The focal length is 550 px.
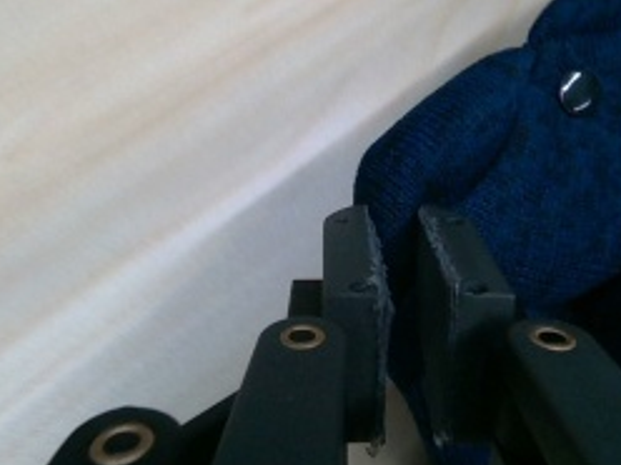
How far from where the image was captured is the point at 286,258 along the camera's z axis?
6.56 inches

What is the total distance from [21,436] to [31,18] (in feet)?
0.47

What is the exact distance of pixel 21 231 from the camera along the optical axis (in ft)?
0.53

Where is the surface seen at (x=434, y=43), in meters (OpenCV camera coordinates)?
(0.050, -0.076, 0.213)

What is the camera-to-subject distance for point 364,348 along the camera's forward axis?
77 millimetres

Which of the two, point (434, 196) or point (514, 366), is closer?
point (514, 366)

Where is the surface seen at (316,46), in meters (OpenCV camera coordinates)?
(0.003, -0.071, 0.206)

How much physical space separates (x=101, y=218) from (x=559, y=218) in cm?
12.8

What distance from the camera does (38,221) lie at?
0.540 feet

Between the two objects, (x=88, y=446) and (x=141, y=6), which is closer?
(x=88, y=446)

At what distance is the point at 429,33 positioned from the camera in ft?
0.71

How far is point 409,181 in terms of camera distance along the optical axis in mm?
90

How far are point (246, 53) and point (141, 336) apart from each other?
10.8 cm

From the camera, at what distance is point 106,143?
0.18 metres

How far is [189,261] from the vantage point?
16.4cm

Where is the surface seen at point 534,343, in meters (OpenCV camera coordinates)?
(0.028, 0.014, 0.066)

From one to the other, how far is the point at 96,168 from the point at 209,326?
6.3cm

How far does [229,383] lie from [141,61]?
0.12 meters

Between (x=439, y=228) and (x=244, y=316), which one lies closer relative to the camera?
(x=439, y=228)

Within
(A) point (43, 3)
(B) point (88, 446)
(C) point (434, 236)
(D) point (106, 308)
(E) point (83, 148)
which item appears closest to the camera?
(B) point (88, 446)

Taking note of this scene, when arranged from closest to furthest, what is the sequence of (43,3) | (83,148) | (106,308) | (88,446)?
(88,446) < (106,308) < (83,148) < (43,3)

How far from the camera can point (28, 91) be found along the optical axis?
184 mm
